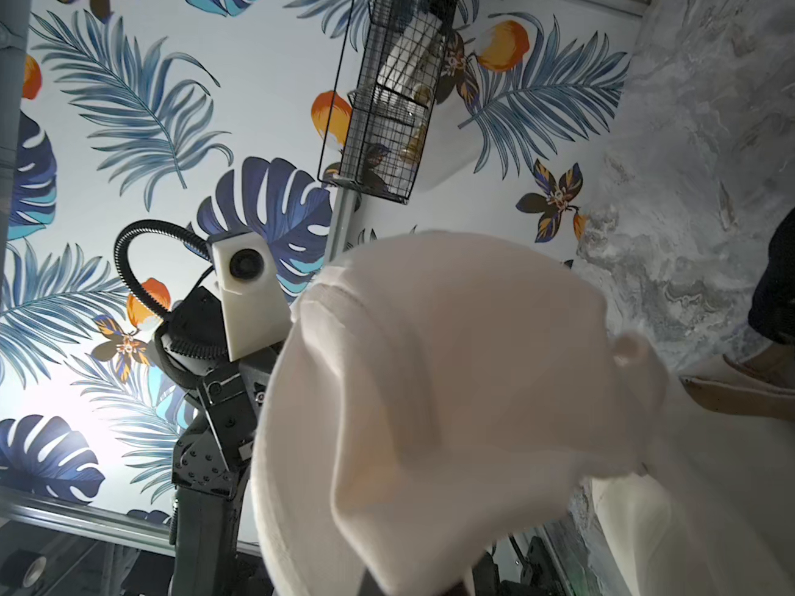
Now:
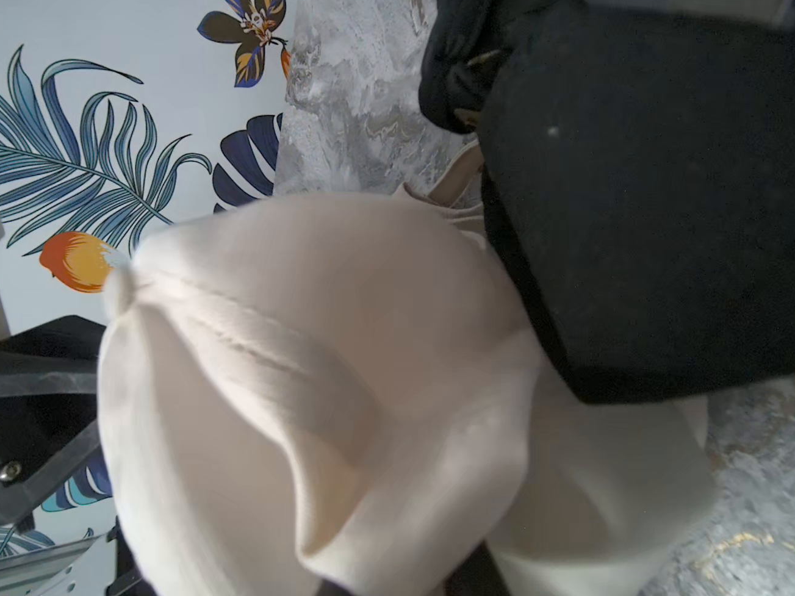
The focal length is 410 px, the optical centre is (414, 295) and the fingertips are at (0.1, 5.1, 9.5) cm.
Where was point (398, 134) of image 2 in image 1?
[702, 304]
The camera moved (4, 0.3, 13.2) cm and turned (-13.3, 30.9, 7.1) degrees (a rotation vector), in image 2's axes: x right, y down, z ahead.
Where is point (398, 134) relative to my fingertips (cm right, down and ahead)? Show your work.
Same point in image 1: (702, 304)
Lens distortion: small, but non-square pixels can throw off triangulation
Estimated depth ≈ 30.1 cm
Right of the camera ≈ -1.2 cm
Down from the camera ≈ -11.0 cm
From the fingertips = (right, down, depth) - fingertips = (-1.2, -11.0, 30.1) - (0.1, 5.1, 9.5) = (-1.3, -16.1, 20.6) cm
Between the fingers? no
